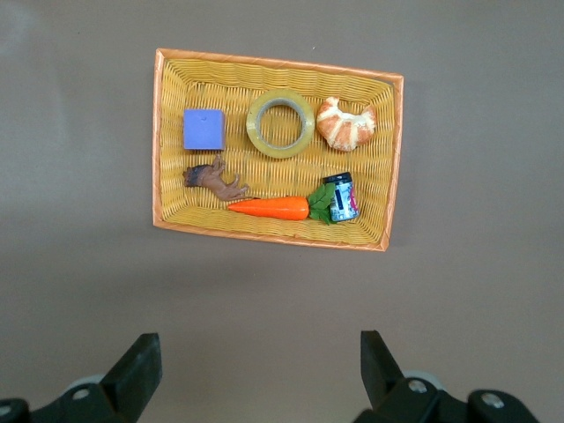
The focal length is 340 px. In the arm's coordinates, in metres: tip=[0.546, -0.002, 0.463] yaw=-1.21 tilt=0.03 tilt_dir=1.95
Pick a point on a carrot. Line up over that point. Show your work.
Carrot: at (285, 207)
Spot straight below the gripper: (282, 218)
Offset right in the picture ≈ 0.004 m
Offset up in the picture ≈ 0.020 m
Picture right, in the arm's axes = (cos(yaw), sin(yaw)) = (cos(-1.21), sin(-1.21)) = (0.353, -0.936)
Picture up, in the arm's axes = (-sin(yaw), cos(yaw)) = (0.936, 0.353)
Move = offset right * picture right + offset up * picture up = 0.004 * (0.353, -0.936) + 0.020 * (0.936, 0.353) = (0.020, 0.003) m
Goal = tip + move = (0.546, -0.002) + (0.020, 0.003) = (0.566, 0.001) m
Length of the move = sqrt(0.020^2 + 0.003^2) = 0.02022 m
Lined up already (within 0.02 m)? 0.02022 >= 0.02, so no
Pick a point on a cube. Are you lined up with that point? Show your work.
Cube: at (204, 123)
Spot straight below the gripper: (282, 218)
Offset right in the picture ≈ -0.120 m
Offset up in the picture ≈ 0.158 m
Picture right, in the arm's axes = (cos(yaw), sin(yaw)) = (cos(-1.21), sin(-1.21)) = (0.353, -0.936)
Picture up, in the arm's axes = (-sin(yaw), cos(yaw)) = (0.936, 0.353)
Move = offset right * picture right + offset up * picture up = -0.120 * (0.353, -0.936) + 0.158 * (0.936, 0.353) = (0.106, 0.168) m
Goal = tip + move = (0.546, -0.002) + (0.106, 0.168) = (0.652, 0.166) m
Length of the move = sqrt(0.106^2 + 0.168^2) = 0.199 m
Lined up (within 0.02 m)? 0.199 >= 0.02, so no
